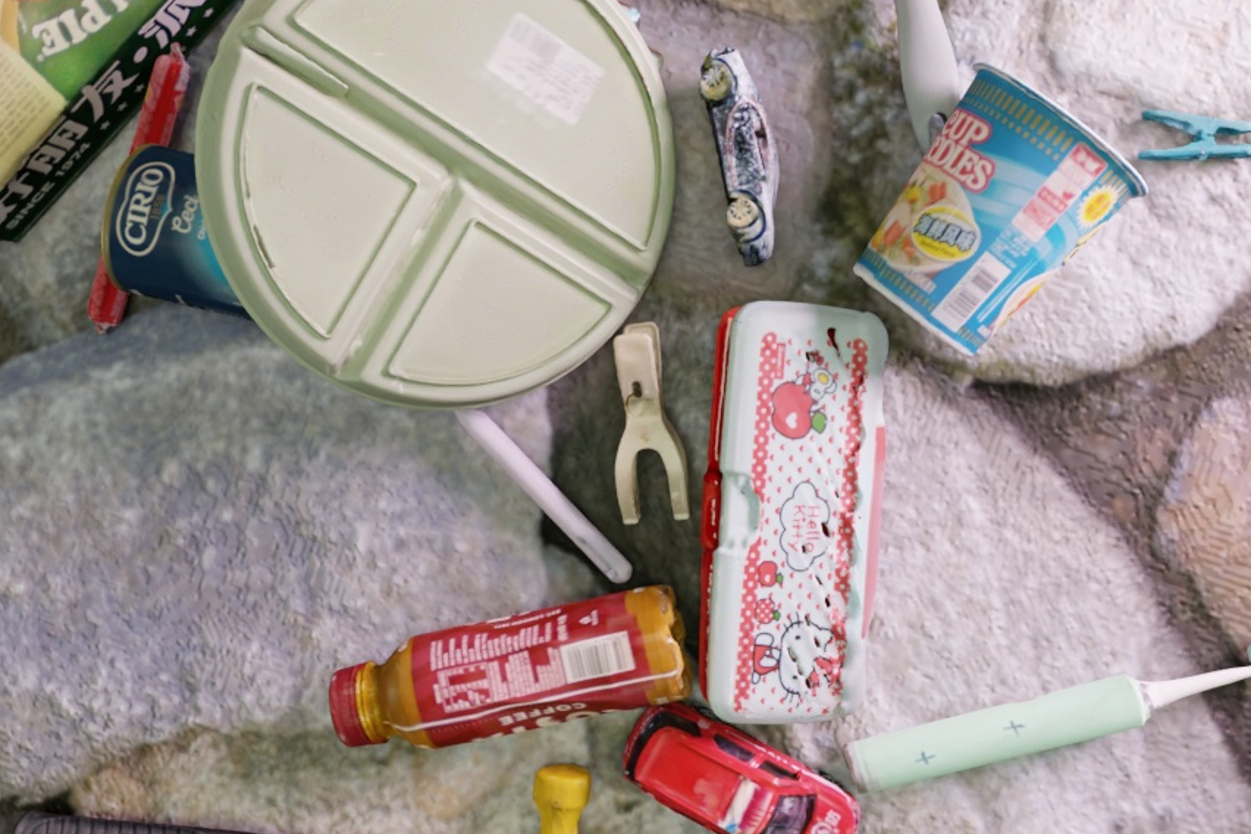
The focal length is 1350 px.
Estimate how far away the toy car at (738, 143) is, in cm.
65.2
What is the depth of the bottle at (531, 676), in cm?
66.3
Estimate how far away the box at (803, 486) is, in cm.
64.4
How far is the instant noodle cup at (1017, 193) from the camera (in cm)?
62.5
